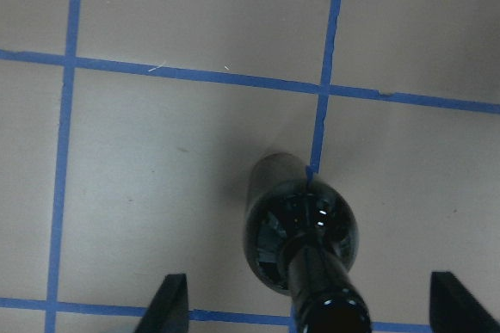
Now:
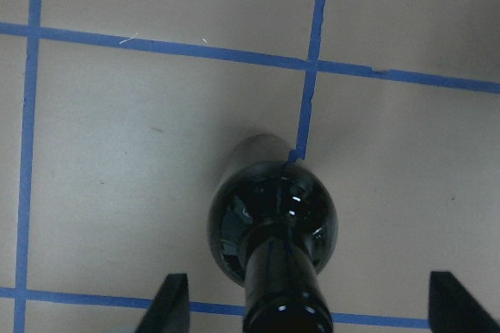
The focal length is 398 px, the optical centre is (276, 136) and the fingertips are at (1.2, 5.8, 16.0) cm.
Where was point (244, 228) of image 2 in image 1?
[281, 239]
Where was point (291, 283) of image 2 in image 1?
[331, 282]
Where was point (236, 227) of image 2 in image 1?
[272, 238]
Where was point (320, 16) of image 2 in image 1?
[331, 45]
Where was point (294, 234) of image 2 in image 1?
[324, 242]
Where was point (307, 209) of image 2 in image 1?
[333, 221]
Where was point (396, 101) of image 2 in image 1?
[401, 121]
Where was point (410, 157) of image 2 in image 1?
[415, 173]
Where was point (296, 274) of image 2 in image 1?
[333, 275]
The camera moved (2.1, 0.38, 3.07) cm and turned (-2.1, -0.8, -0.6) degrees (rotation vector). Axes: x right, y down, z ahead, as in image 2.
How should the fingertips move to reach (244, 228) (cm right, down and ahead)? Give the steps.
In image 1: (281, 239)
Lens distortion: small
With the camera's turn undone = (281, 239) rotated by (2.1, 0.8, 0.6) degrees = (285, 224)
Shift in x = 285 - 244 = 41 px
Pixels from centre = 285 - 276 = 9 px
Depth = (focal length · move right - pixels from centre · move ahead) / shift = (398 · 2.1 - 9 · 3.07) / 41 = (835.8 - 27.63) / 41 = 808.17 / 41 = 19.7 cm
Right of the camera = (x - centre x) · depth / focal length = (244 - 276) · 19.7 / 398 = -1.6 cm
Down from the camera = (y - centre y) · depth / focal length = (228 - 136) · 19.7 / 398 = 4.6 cm
Offset = (right, down, depth) - fingertips = (-1.6, 4.6, 19.7) - (1.2, 5.8, 16.0) = (-2.8, -1.2, 3.7) cm
Between the fingers? no
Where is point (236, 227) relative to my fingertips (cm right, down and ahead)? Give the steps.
In image 1: (272, 238)
Lens distortion: small
With the camera's turn undone = (272, 238) rotated by (2.1, 0.8, 0.6) degrees = (277, 223)
Shift in x = 277 - 236 = 41 px
Pixels from centre = 277 - 276 = 1 px
Depth = (focal length · move right - pixels from centre · move ahead) / shift = (398 · 2.1 - 1 · 3.07) / 41 = (835.8 - 3.07) / 41 = 832.73 / 41 = 20.3 cm
Right of the camera = (x - centre x) · depth / focal length = (236 - 276) · 20.3 / 398 = -2.0 cm
Down from the camera = (y - centre y) · depth / focal length = (227 - 136) · 20.3 / 398 = 4.6 cm
Offset = (right, down, depth) - fingertips = (-2.0, 4.6, 20.3) - (1.2, 5.8, 16.0) = (-3.2, -1.2, 4.3) cm
Between the fingers? no
